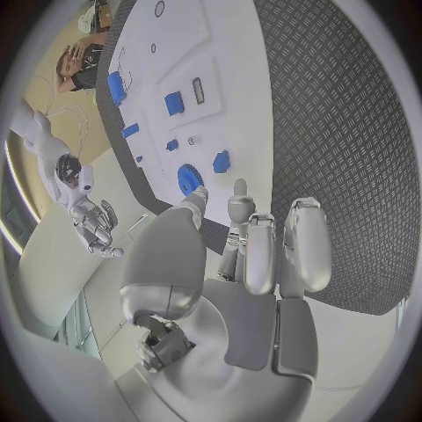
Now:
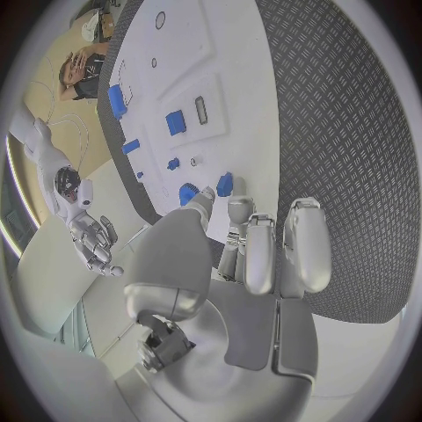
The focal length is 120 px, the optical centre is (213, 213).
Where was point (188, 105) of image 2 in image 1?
[186, 86]
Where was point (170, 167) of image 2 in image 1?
[168, 148]
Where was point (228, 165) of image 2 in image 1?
[224, 143]
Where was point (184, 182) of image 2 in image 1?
[182, 163]
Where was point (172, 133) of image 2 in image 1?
[171, 113]
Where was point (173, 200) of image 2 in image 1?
[172, 182]
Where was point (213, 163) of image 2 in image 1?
[210, 142]
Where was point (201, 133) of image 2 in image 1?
[199, 112]
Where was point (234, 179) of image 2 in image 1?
[230, 157]
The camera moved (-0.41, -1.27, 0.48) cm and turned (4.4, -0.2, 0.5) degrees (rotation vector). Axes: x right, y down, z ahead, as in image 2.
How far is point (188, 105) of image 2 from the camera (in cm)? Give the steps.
Match in image 1: (186, 86)
Lens distortion: too large to triangulate
Depth by eye ~ 11.7 cm
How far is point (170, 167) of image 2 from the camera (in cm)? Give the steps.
Match in image 1: (168, 148)
Lens distortion: too large to triangulate
Depth by eye ~ 18.3 cm
